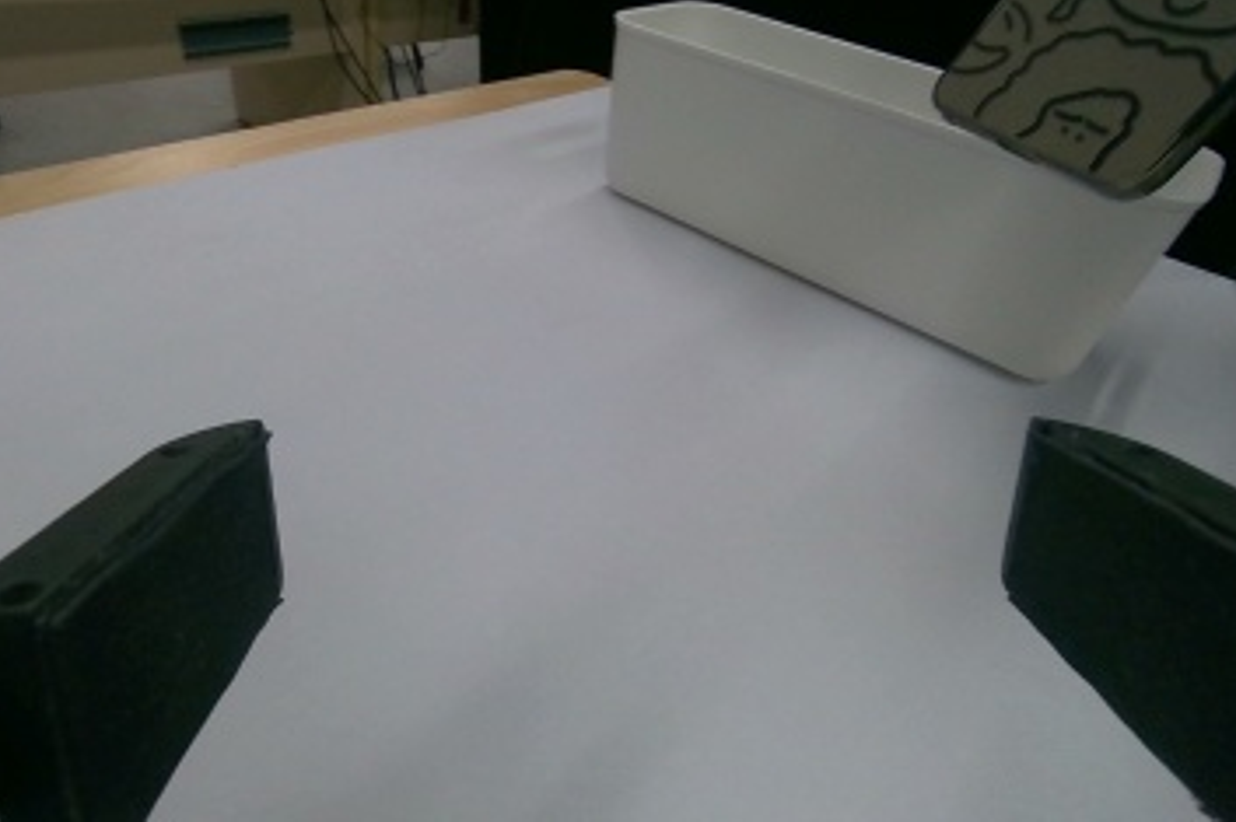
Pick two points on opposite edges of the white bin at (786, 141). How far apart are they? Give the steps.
Actual size ≈ 25.9 cm
Edge pixels: (611, 110), (1147, 272)
Size in pixels = √((1147 − 611)² + (272 − 110)²) = 560 px
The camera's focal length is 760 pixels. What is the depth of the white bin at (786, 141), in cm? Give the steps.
Distance = focal length × actual size / size in pixels = 760 × 25.9 / 560 = 35.1 cm
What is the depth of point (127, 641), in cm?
6.5
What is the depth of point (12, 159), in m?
1.656
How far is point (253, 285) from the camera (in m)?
0.331
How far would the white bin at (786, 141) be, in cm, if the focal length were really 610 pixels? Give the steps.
Distance = focal length × actual size / size in pixels = 610 × 25.9 / 560 = 28.2 cm
